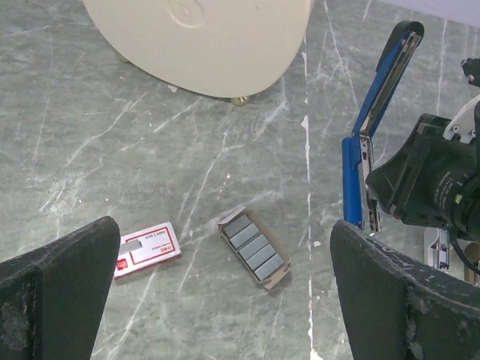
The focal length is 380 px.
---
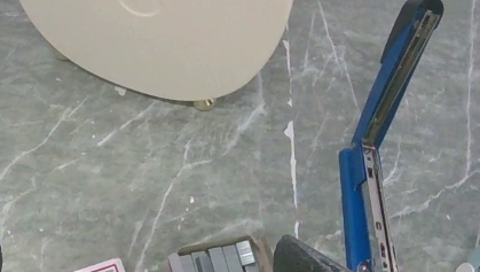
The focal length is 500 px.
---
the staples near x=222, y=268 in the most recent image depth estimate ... 418 millimetres
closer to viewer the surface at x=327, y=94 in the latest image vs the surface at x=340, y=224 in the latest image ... the surface at x=340, y=224 in the latest image
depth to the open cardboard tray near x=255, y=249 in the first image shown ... 408 millimetres
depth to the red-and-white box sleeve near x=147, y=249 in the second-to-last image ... 371 millimetres
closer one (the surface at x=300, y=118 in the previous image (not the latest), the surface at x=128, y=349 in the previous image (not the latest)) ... the surface at x=128, y=349 in the previous image (not the latest)
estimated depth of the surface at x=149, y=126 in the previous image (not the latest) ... 446 millimetres
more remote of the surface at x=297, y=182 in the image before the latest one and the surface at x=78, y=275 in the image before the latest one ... the surface at x=297, y=182 in the image before the latest one
